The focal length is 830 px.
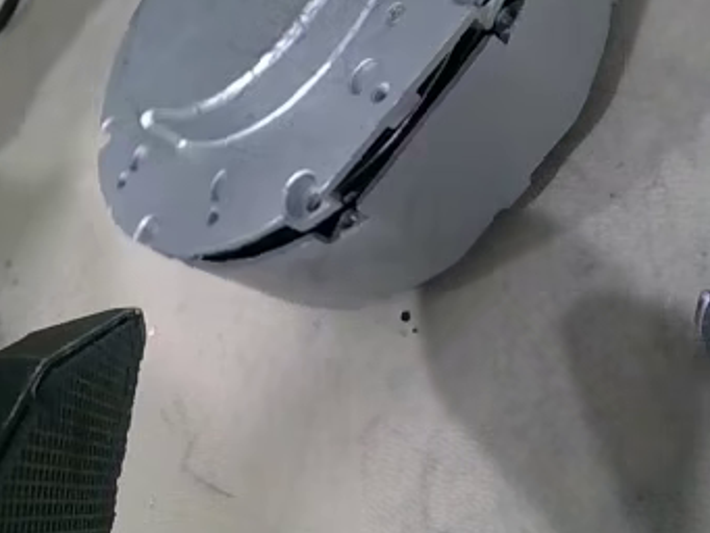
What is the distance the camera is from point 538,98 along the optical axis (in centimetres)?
10.7

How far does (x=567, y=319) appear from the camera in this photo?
0.383 feet

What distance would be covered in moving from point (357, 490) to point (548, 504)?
0.111 ft

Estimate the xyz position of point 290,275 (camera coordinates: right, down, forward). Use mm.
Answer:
(-9, 1, 115)

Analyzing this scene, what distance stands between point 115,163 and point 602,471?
87mm

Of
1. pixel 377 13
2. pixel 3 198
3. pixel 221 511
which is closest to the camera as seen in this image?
pixel 377 13

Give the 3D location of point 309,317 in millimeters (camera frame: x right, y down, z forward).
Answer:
(-8, 9, 151)

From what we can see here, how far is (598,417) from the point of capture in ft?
0.360

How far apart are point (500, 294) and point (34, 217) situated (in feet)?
0.560

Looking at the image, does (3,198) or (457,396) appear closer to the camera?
(457,396)

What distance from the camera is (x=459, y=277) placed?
0.131 metres

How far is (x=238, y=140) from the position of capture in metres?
0.113

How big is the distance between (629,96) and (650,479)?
0.055m

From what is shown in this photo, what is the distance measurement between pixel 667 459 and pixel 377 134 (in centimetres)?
5.4

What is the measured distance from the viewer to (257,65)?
0.113 m

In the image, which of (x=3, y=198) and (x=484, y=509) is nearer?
(x=484, y=509)

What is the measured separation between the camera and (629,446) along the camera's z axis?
0.346 ft

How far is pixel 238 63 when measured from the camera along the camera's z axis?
0.379 feet

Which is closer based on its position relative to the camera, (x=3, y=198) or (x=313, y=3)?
(x=313, y=3)

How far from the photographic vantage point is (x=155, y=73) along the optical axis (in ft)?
0.433

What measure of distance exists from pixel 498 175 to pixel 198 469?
0.291ft

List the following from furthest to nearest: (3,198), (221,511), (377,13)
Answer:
(3,198) → (221,511) → (377,13)

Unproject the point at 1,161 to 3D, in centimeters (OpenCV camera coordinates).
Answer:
(-11.9, -3.5, 27.3)
